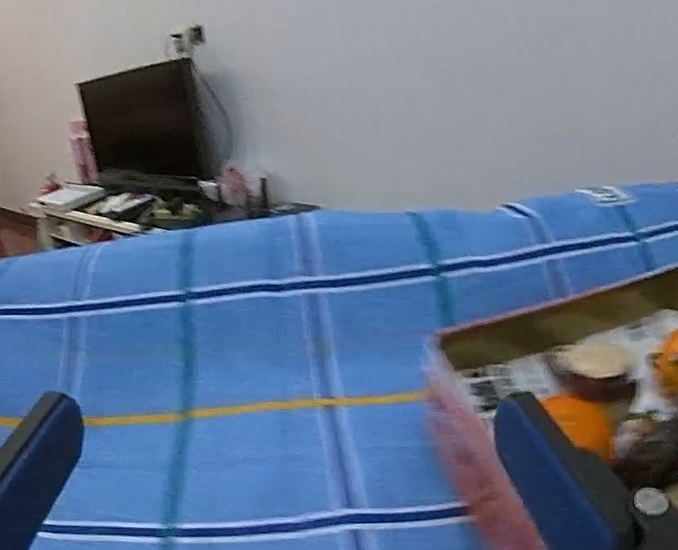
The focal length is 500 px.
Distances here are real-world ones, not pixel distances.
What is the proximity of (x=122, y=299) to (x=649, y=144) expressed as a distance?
3.765 feet

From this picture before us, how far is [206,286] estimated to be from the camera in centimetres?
30.8

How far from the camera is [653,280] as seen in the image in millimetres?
265

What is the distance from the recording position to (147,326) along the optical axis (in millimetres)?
296

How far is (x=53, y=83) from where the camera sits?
7.588 ft

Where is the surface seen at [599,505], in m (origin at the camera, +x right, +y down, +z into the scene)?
(0.044, 0.039, 0.069)

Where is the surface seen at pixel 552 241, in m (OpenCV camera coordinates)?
(0.142, -0.021, 0.310)

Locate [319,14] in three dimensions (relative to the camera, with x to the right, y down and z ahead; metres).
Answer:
(-0.042, -0.762, 1.325)

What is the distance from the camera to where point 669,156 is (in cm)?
96.0

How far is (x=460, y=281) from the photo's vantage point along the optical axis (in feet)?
0.999

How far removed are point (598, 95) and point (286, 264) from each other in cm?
103.2

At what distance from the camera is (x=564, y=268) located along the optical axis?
30.2 centimetres

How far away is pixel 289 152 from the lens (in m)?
1.605

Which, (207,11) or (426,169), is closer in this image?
(426,169)

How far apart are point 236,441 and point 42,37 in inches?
115.19

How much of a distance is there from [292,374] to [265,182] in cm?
132.6

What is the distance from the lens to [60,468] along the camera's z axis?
3.45 inches

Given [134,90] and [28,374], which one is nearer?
[28,374]

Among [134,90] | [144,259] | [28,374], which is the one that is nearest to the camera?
[28,374]

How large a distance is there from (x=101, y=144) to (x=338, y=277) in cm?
204.5

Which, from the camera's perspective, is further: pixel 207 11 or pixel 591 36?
pixel 207 11

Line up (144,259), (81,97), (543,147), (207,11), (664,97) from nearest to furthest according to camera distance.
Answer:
1. (144,259)
2. (664,97)
3. (543,147)
4. (207,11)
5. (81,97)

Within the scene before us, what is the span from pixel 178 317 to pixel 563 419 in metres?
0.226
